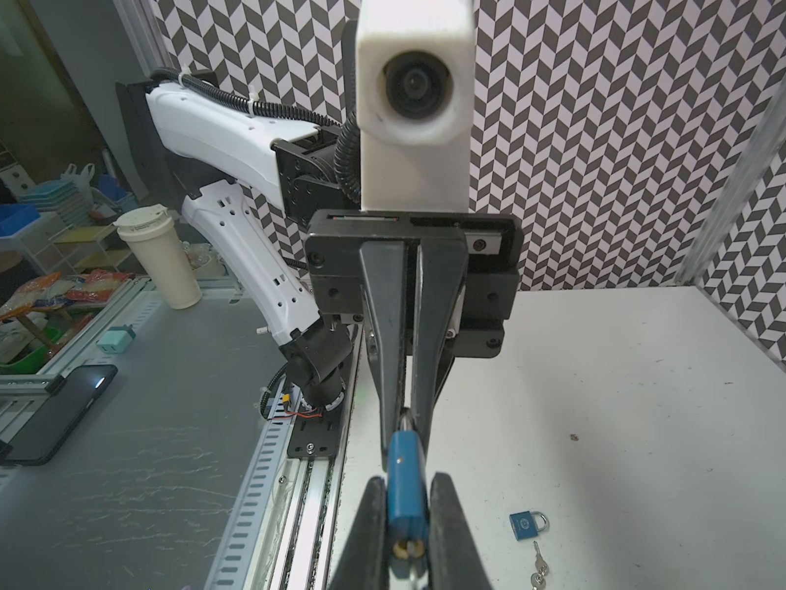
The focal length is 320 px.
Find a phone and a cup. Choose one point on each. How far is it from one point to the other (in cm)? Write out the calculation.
Phone: at (62, 408), depth: about 52.1 cm
Cup: at (159, 266), depth: about 65.2 cm
Offset in the image plane: about 23.8 cm
Depth offset = 65.2 - 52.1 = 13.1 cm
Straight-line distance = sqrt(offset in the image plane^2 + depth offset^2) = sqrt(23.8^2 + 13.1^2) = 27.2 cm
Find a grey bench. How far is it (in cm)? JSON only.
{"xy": [150, 486], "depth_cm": 43.8}
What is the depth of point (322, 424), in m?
0.486
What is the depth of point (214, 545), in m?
0.385
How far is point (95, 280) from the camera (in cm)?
168.1
